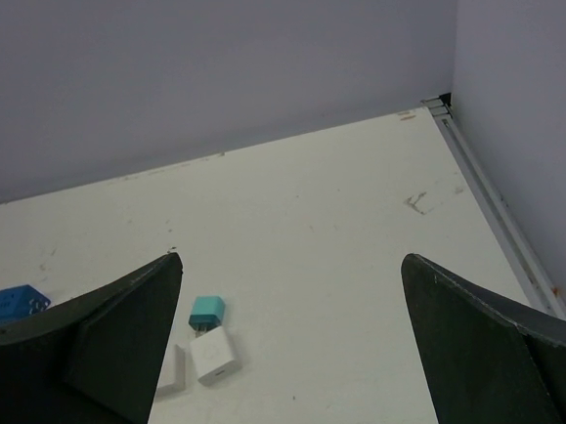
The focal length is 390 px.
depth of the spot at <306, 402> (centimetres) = 45.5
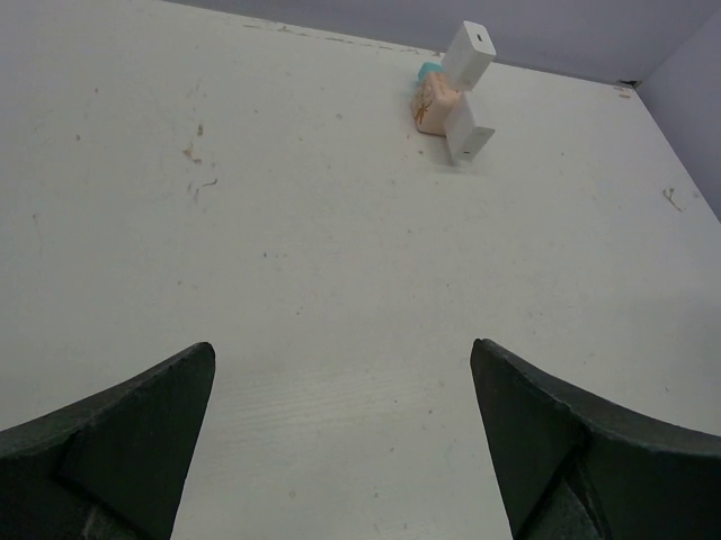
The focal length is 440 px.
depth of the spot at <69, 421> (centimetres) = 8.3
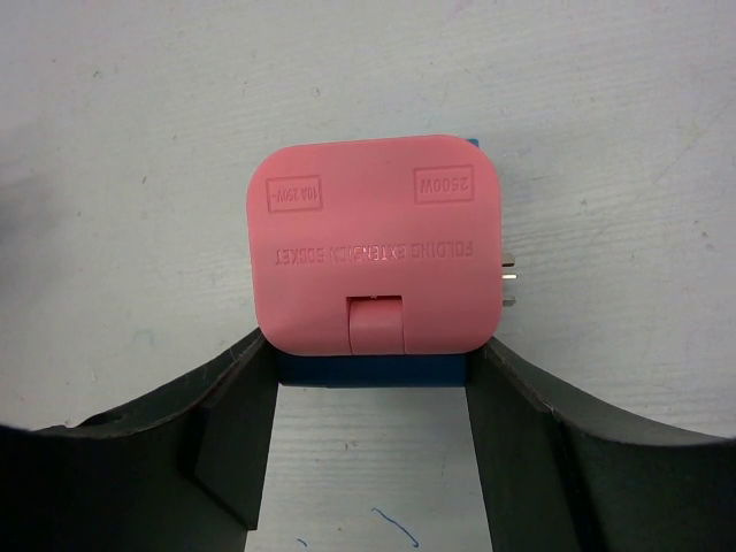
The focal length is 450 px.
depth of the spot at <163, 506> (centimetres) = 6.7
